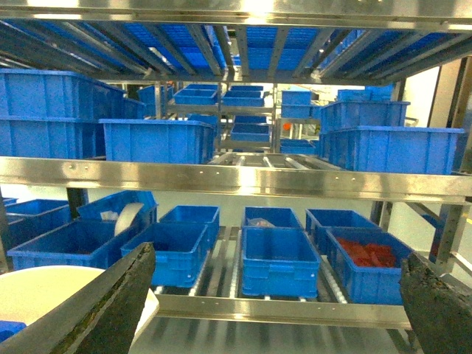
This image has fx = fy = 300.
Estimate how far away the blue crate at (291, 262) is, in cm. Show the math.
Actual size ≈ 30.2 cm
Edge pixels: (242, 261), (319, 263)
Size in pixels = √((319 − 242)² + (263 − 261)²) = 77 px
Distance from the camera = focal length × actual size ÷ size in pixels = 300 × 30.2 ÷ 77 = 117.7 cm
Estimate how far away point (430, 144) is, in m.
1.003
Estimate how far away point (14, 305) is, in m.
0.338
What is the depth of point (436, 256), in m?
1.223
